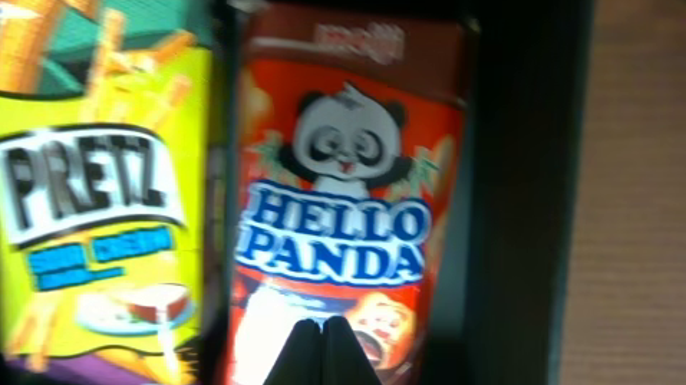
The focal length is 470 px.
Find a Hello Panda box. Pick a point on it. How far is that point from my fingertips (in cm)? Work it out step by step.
Where the fingertips would meet: pixel (313, 354), depth ≈ 9.5 cm
Hello Panda box: pixel (352, 79), depth ≈ 13.7 cm
Forward = object depth - fingertip depth = 13.7 - 9.5 = 4.2 cm
Right of the fingertips ≈ 1.1 cm
Down from the fingertips ≈ -6.5 cm
Straight-line distance = sqrt(forward^2 + right^2 + down^2) = sqrt(4.2^2 + 1.1^2 + (-6.5)^2) = 7.8 cm
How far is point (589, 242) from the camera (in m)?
0.19
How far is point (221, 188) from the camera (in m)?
0.17
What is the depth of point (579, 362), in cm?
19.6
